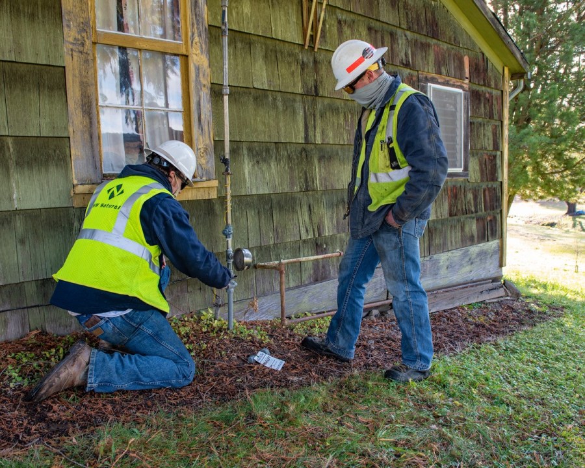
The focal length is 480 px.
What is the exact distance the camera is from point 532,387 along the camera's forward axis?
3484mm

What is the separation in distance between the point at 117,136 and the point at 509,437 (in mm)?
3042

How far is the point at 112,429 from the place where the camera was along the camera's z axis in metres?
2.36

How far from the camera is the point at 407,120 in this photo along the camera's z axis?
2.87 m

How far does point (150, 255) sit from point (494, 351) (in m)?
3.20

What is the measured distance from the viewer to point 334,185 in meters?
4.57

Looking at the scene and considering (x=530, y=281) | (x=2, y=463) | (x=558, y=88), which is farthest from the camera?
(x=558, y=88)

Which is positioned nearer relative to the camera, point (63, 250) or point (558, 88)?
point (63, 250)

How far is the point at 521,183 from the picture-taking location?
413 inches

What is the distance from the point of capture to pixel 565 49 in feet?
34.9

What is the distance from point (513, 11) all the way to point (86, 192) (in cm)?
1174

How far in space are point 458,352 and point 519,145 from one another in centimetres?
756

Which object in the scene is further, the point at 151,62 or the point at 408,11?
the point at 408,11

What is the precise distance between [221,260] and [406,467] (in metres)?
2.12

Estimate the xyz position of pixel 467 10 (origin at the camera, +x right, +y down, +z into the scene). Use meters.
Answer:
(2.18, -2.79, 5.97)

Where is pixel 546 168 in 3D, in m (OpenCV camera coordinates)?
(5.72, -1.49, 10.77)

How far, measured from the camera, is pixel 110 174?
321 centimetres

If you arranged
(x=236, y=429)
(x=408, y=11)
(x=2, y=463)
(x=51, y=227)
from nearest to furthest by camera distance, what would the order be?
(x=2, y=463)
(x=236, y=429)
(x=51, y=227)
(x=408, y=11)

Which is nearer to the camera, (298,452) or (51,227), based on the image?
(298,452)

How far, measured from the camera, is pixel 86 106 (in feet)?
9.99

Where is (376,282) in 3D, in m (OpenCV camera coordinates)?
(0.90, 0.52, 5.18)

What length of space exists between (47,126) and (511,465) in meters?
3.22

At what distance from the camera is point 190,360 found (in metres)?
2.93
